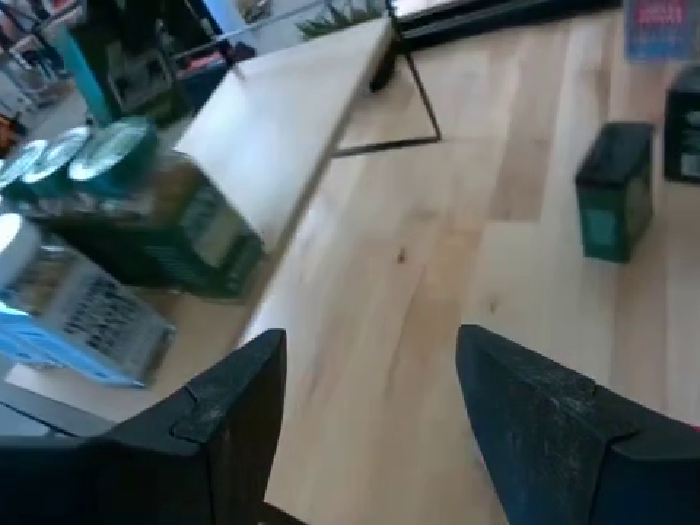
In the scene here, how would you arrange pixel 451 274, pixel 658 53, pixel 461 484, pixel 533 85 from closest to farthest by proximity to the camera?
1. pixel 461 484
2. pixel 451 274
3. pixel 658 53
4. pixel 533 85

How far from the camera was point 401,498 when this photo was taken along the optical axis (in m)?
0.313

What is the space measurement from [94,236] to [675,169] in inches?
16.03

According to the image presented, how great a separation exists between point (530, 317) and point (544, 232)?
0.082 metres

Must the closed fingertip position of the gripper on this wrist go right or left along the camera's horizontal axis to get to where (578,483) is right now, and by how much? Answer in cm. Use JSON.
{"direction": "right", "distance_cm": 2.7}

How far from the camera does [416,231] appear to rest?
1.511ft

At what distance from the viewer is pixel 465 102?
1.817 ft

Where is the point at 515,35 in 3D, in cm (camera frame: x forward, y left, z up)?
(59.4, -20.4, 28.0)

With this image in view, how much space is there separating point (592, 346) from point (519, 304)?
0.059m

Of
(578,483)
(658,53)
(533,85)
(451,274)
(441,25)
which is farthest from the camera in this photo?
(441,25)

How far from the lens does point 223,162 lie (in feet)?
1.290

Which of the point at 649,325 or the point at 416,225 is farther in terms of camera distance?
the point at 416,225

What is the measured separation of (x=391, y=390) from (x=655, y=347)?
17.7 centimetres

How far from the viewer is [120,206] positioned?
0.723 feet

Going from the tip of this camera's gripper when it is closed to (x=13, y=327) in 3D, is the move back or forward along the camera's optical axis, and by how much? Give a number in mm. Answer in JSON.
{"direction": "forward", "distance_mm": 110}

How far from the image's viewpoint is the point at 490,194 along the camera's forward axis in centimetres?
44.8

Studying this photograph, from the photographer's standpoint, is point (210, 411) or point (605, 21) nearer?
point (210, 411)

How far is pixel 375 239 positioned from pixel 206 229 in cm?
25.5

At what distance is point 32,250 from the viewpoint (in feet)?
0.679

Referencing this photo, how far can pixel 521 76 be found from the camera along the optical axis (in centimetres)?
54.0

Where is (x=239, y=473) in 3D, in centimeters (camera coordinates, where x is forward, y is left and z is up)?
(6.9, 1.7, -3.2)

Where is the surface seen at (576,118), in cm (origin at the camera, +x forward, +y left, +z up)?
(46.2, -21.6, 13.7)

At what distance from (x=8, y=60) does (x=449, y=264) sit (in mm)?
4898

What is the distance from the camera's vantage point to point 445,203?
0.467 metres

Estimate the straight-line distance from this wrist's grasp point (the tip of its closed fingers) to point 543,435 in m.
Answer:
0.045

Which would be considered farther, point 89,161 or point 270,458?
point 89,161

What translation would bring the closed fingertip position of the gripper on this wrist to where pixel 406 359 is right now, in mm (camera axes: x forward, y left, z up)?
(267, -40, -57)
